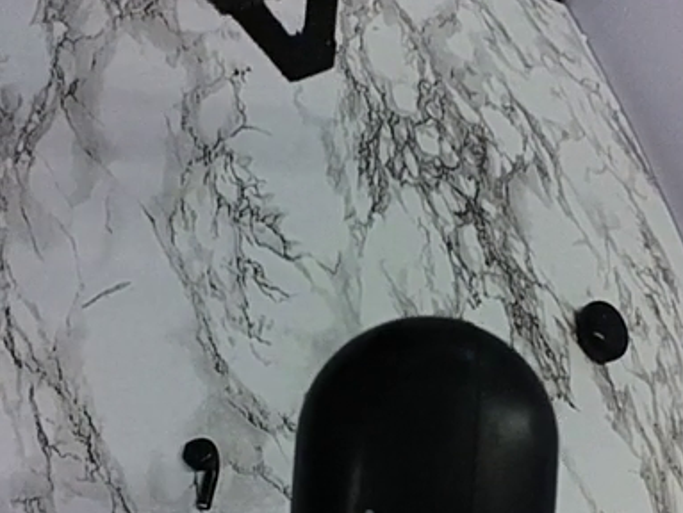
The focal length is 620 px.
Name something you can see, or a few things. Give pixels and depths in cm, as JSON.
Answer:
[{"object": "charging case", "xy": [421, 504], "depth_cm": 7.6}]

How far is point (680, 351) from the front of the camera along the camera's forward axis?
1.664 ft

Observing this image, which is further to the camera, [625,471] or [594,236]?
[594,236]

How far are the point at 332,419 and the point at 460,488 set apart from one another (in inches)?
0.78

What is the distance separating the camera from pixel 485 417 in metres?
0.079

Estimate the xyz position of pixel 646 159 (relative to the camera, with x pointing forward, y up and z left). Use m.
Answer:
(0.681, 0.125, -0.369)

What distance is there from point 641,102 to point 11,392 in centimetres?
72.7

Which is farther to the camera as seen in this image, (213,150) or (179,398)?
(213,150)

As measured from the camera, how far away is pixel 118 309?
0.292m

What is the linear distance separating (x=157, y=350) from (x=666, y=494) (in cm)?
39.2

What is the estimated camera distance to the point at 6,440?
0.237 metres

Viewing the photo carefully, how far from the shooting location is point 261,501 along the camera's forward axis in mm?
279

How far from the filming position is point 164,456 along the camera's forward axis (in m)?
0.269

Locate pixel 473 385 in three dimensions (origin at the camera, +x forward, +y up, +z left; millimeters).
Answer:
(81, -18, -18)

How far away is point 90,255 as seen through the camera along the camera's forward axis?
0.977 ft

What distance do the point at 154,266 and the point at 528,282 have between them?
271 millimetres

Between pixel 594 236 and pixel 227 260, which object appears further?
pixel 594 236

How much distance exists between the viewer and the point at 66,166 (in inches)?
12.32
